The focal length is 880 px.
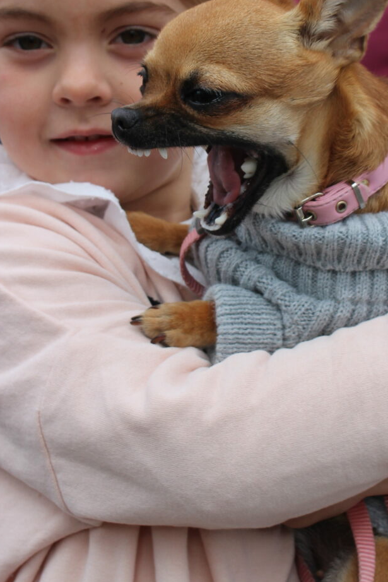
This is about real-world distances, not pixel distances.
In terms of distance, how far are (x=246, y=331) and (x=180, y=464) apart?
23 centimetres

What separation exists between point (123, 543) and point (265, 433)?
28 cm

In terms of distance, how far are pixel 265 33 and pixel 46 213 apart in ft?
1.44

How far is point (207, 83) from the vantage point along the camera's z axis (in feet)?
4.06

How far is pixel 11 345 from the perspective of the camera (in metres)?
1.23

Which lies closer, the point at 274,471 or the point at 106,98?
the point at 274,471

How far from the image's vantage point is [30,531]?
123 centimetres

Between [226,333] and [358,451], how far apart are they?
267 millimetres

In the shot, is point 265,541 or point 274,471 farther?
point 265,541

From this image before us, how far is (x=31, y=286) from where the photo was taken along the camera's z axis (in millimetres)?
1253

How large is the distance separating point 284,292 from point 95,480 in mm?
369

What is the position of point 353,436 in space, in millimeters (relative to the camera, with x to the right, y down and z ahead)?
(193, 175, 1076)

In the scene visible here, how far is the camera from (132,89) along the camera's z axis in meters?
1.41

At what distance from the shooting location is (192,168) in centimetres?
173

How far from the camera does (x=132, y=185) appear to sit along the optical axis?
151cm

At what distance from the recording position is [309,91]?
1294 mm

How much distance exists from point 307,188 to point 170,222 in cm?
36

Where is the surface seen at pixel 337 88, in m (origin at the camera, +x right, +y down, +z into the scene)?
(0.22, -0.31, 1.34)

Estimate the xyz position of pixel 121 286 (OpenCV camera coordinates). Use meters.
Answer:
(-0.11, -0.01, 1.41)

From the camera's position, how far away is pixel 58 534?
4.00 feet
